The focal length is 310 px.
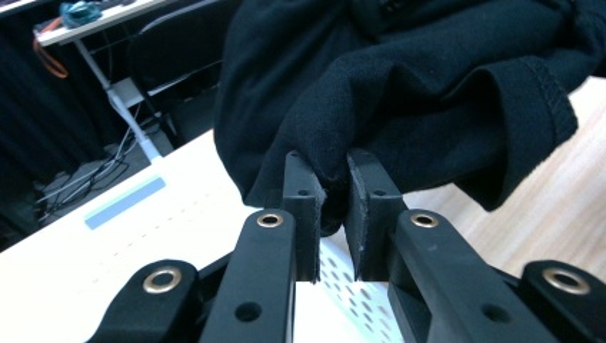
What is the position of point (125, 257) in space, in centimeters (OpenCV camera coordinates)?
(-20.0, 9.7, 34.6)

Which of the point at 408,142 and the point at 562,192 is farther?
the point at 562,192

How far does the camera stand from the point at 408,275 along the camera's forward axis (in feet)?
0.243

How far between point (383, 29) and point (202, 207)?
299 mm

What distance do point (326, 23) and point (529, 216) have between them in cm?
24.9

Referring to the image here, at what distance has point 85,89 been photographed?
1.702 metres

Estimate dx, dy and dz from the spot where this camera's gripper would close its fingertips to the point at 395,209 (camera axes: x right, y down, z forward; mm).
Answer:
(14, 2, -34)

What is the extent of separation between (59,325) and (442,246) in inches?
14.82

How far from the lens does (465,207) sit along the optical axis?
0.974 feet

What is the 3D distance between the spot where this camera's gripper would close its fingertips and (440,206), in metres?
0.230

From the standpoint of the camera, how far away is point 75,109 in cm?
172.2

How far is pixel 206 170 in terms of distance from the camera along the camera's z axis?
0.439m

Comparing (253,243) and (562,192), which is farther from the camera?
(562,192)

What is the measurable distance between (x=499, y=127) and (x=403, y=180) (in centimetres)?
4.0

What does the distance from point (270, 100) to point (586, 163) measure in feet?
1.071

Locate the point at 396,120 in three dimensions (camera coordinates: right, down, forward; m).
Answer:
(0.034, -0.019, 0.113)

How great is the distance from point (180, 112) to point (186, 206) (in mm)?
909

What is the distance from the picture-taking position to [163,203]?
1.324ft

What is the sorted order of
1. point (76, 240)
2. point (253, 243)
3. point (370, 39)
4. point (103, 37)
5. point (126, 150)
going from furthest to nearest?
1. point (126, 150)
2. point (103, 37)
3. point (76, 240)
4. point (370, 39)
5. point (253, 243)

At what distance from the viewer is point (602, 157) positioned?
0.305 meters

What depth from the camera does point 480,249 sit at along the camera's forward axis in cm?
26.4

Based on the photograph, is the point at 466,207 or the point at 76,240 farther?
the point at 76,240

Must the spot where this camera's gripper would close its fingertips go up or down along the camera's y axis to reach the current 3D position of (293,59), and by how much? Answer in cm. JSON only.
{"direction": "up", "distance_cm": 7.1}

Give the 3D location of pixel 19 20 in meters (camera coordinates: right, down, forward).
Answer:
(-1.312, -0.699, 1.429)

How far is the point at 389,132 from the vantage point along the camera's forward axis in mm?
113

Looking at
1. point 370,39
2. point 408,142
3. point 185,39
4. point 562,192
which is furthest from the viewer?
point 185,39

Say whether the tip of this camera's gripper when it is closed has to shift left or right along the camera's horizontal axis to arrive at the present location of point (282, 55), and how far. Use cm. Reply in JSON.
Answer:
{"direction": "left", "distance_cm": 2.2}
